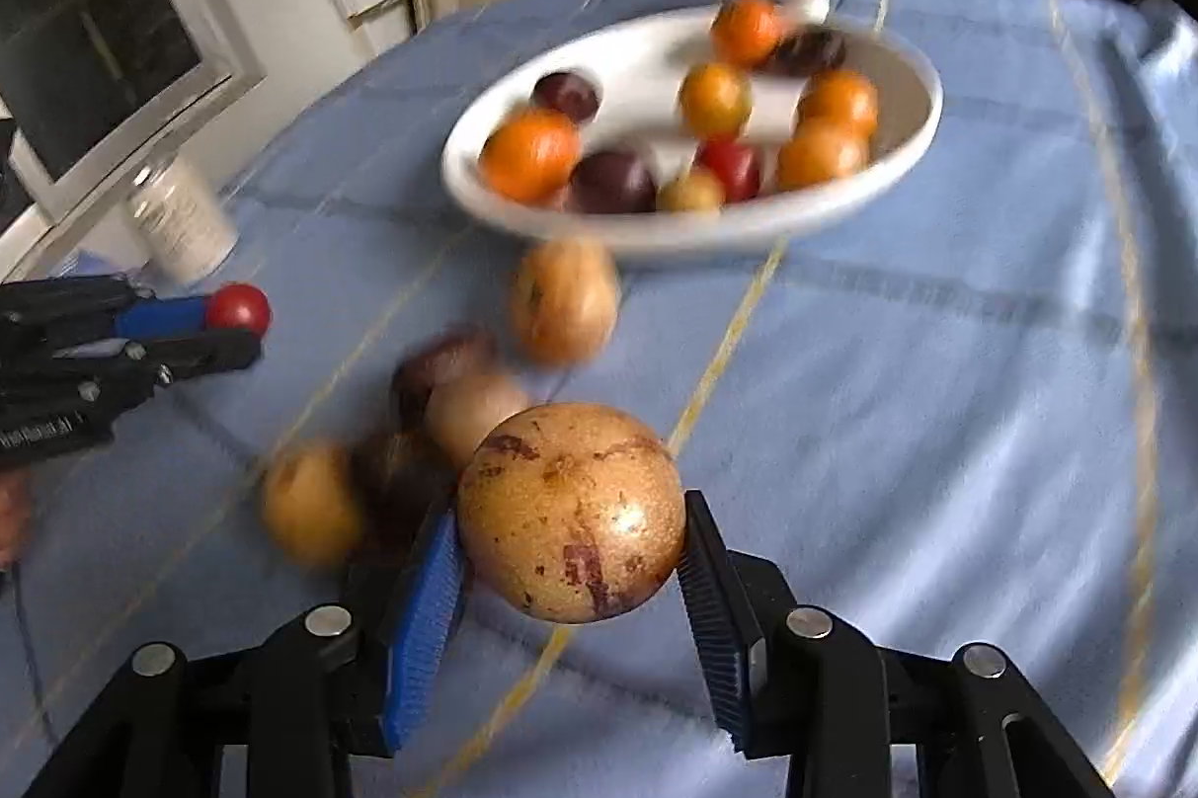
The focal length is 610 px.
Q: Which way, rightward or leftward in the camera's view, must the round tan speckled fruit at pixel (572, 515) be slid to knock into the white jar?
A: Leftward
Q: An arrow in the image starts at the white jar and ends at the round tan speckled fruit at pixel (572, 515). Ignoring vertical movement, which way does it point, left or right?
A: Right
Q: If a second camera were placed far out along the first camera's view direction, facing back at it, which object would it see as closer, the white jar or the round tan speckled fruit at pixel (572, 515)?
A: The white jar
Q: With only the camera's flash as light, would the round tan speckled fruit at pixel (572, 515) receive less flash light than the white jar?
A: No
